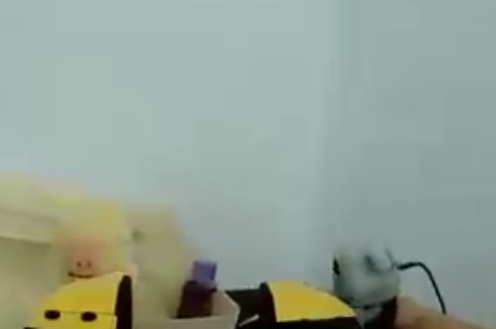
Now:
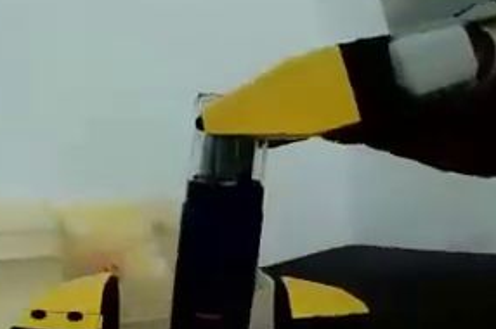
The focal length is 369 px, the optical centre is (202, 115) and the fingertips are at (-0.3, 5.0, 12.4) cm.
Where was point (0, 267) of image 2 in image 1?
out of view
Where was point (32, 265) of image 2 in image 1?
[21, 247]
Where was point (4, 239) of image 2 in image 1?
out of view
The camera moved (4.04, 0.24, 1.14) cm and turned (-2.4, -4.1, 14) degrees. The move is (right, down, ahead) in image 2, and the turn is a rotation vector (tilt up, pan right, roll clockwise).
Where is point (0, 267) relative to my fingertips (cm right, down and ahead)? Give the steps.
Same point in image 1: out of view, so can't triangulate
Depth by eye ≈ 24.8 cm
Right of the camera ≈ -16.3 cm
Down from the camera ≈ 12.3 cm
From the fingertips = (right, down, depth) - fingertips = (-16.3, 12.3, 24.8) - (-0.3, 5.0, 12.4) = (-16.0, 7.3, 12.4) cm
Would the fingertips close on that exact spot? no
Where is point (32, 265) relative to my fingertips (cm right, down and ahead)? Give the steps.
Same point in image 1: (21, 247)
Lens distortion: too large to triangulate
Depth by eye ≈ 26.0 cm
Right of the camera ≈ -13.9 cm
Down from the camera ≈ 12.3 cm
From the fingertips = (right, down, depth) - fingertips = (-13.9, 12.3, 26.0) - (-0.3, 5.0, 12.4) = (-13.6, 7.3, 13.6) cm
Would the fingertips close on that exact spot? no
